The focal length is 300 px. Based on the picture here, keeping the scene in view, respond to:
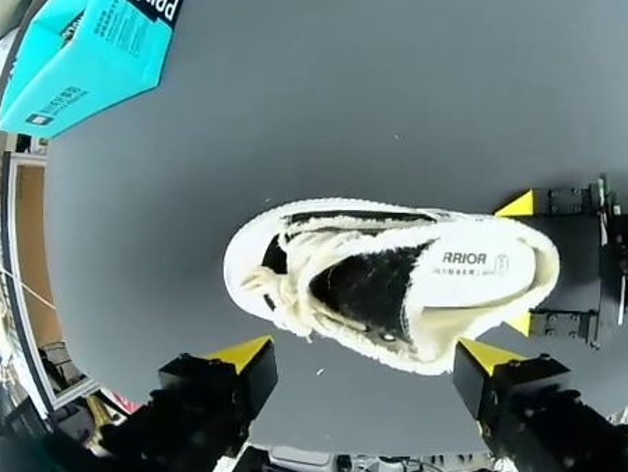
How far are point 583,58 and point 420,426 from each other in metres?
0.44

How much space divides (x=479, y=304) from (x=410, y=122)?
0.524 feet

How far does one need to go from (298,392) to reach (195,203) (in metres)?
0.22

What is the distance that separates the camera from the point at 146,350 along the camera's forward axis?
1.077 feet

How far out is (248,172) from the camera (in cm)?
26.9

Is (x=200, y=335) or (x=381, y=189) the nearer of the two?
(x=381, y=189)

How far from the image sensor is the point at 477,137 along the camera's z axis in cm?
21.5

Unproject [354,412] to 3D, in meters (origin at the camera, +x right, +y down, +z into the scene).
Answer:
(0.034, 0.179, 0.260)

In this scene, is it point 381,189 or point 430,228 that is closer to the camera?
point 430,228

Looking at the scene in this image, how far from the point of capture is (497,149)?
8.32 inches

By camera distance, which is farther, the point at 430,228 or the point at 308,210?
the point at 308,210

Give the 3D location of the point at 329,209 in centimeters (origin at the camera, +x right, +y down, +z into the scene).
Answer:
(1.1, -2.0, 21.7)

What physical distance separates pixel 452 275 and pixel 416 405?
14.7 centimetres

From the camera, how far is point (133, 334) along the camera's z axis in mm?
332

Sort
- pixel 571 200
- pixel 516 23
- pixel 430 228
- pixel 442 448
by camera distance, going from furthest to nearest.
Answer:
pixel 442 448, pixel 516 23, pixel 571 200, pixel 430 228

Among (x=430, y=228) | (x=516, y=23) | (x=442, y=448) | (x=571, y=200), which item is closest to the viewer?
(x=430, y=228)

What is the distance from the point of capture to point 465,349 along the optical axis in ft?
0.30

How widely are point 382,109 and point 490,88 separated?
10.4cm

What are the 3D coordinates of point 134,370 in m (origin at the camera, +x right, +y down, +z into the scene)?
(-0.270, 0.189, 0.342)

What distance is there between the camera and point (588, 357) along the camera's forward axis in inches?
7.58

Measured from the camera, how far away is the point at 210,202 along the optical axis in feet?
0.93

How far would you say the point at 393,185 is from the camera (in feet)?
0.78

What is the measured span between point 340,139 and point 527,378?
227 millimetres
